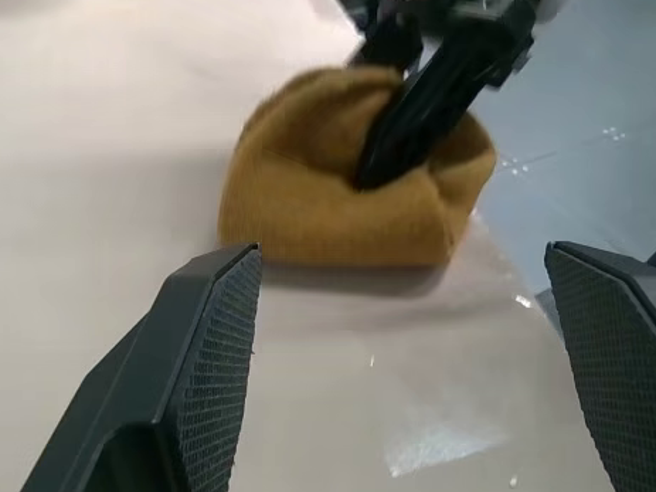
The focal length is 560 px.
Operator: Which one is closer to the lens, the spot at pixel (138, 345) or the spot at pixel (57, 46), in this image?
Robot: The spot at pixel (138, 345)
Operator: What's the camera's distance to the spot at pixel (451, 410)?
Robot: 0.155m
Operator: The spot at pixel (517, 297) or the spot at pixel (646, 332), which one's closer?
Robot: The spot at pixel (646, 332)
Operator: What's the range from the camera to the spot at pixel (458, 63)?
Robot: 0.189m
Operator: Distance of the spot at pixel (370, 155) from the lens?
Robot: 0.197m
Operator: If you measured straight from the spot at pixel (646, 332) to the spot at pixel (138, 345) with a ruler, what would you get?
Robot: 0.063m
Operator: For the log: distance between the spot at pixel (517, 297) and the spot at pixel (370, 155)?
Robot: 0.070m
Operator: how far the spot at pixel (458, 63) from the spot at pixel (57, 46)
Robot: 0.198m
